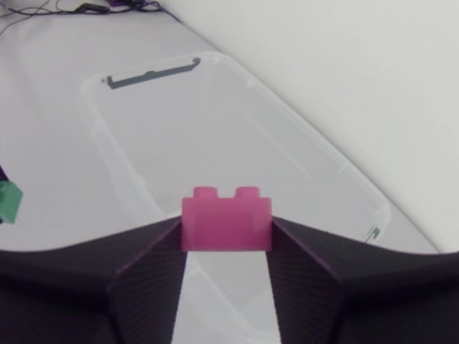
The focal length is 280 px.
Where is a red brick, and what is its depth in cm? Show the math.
Location: (226, 215)
Endpoints: (181, 219), (271, 219)
Size in the image = 271 − 181 = 90 px
True size ≈ 3.2 cm
Depth = focal length × true size / size in the image = 280 × 3.2 / 90 = 10.0 cm
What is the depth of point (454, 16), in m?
0.300
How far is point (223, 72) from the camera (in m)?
0.344
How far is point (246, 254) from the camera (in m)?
0.357
